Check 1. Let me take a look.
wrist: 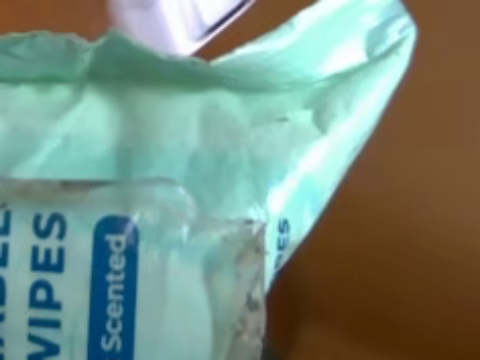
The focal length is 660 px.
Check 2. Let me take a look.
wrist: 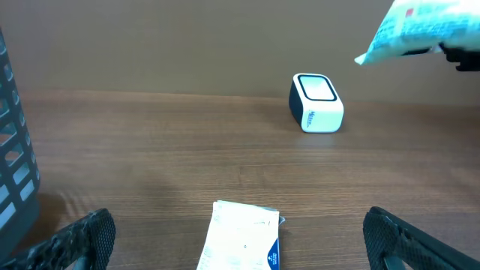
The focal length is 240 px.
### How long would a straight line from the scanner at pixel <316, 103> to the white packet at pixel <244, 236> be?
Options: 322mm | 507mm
322mm

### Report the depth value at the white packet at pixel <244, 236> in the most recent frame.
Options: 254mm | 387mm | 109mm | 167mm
254mm

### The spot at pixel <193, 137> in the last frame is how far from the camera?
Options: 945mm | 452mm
452mm

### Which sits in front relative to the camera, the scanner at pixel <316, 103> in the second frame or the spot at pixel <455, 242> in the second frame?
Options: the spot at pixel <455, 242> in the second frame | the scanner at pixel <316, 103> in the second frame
the spot at pixel <455, 242> in the second frame

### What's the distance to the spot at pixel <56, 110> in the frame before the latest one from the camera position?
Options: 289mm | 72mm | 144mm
72mm

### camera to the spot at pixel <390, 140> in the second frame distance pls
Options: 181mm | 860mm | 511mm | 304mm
511mm

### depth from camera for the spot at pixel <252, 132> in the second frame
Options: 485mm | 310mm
485mm

